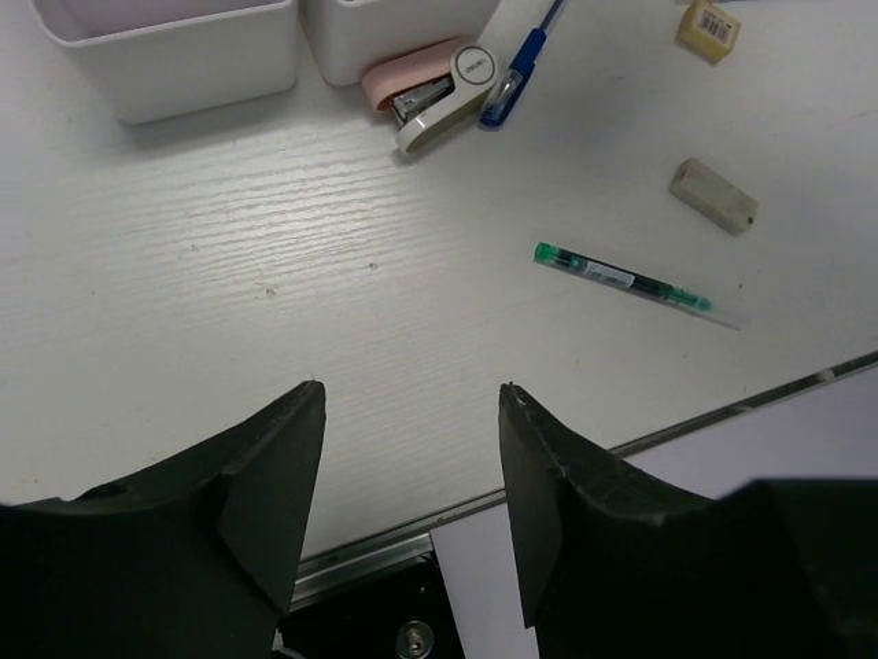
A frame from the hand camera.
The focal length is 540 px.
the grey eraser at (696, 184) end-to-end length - 0.058 meters.
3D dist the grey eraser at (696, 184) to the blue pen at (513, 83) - 0.124 meters.
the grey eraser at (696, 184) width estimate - 0.024 meters.
